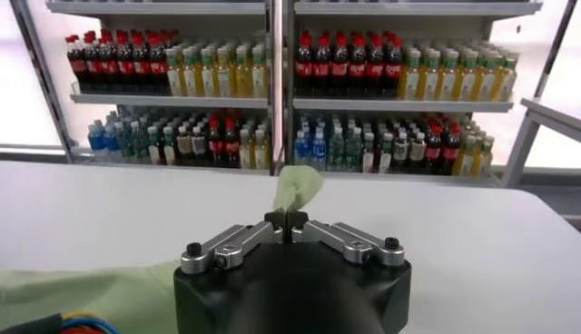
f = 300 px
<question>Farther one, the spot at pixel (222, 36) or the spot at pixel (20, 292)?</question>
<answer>the spot at pixel (222, 36)</answer>
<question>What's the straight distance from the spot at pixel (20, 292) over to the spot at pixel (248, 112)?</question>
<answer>1.27 m</answer>
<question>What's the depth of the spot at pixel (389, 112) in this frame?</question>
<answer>1.47 m</answer>
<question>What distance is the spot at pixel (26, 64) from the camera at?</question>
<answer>1.93 m</answer>
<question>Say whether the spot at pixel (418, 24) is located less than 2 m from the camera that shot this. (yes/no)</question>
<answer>yes</answer>
